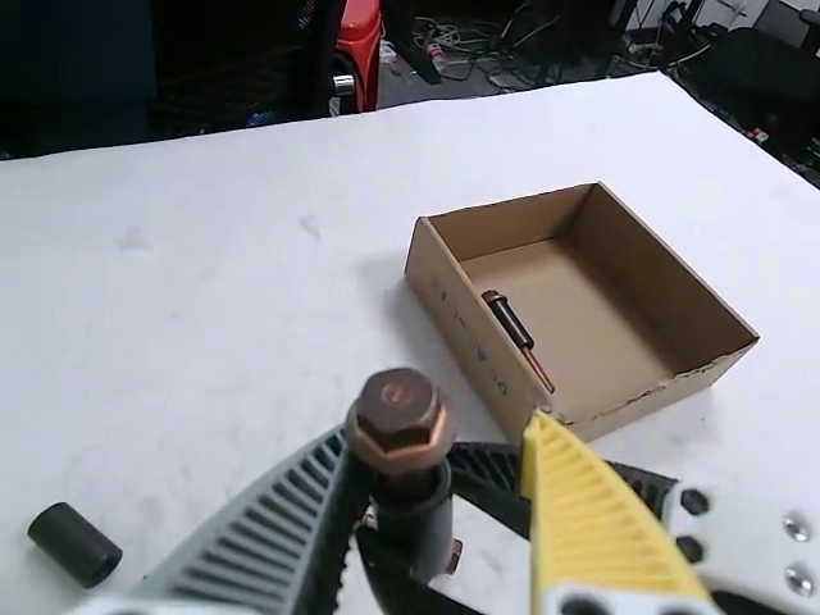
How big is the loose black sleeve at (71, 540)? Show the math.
Real size ~ 3.8 cm
Edges: (41, 513), (109, 574)
Apparent size = sqrt((109 - 41)**2 + (574 - 513)**2) = 91 px
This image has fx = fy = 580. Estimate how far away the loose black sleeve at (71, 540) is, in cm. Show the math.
Distance = focal length * real size / apparent size = 580 * 3.8 / 91 = 24.2 cm
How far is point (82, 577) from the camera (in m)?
0.232
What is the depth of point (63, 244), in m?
0.354
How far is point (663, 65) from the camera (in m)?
2.297
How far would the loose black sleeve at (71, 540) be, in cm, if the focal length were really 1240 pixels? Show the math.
Distance = focal length * real size / apparent size = 1240 * 3.8 / 91 = 51.8 cm
